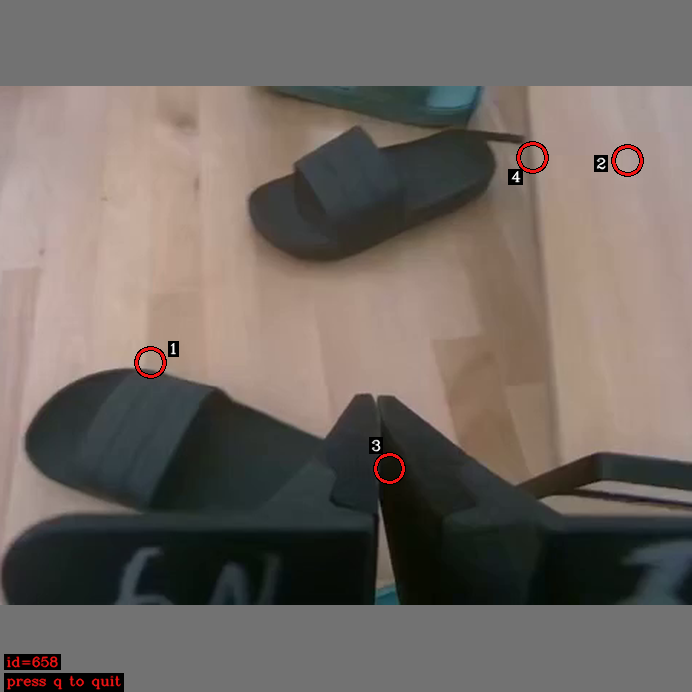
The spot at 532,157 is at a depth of 29.8 cm.
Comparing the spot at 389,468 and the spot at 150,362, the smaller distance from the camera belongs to the spot at 389,468.
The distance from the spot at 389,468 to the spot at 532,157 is 27.6 cm.
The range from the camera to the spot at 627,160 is 29.9 cm.
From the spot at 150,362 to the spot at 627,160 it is 37.1 cm.
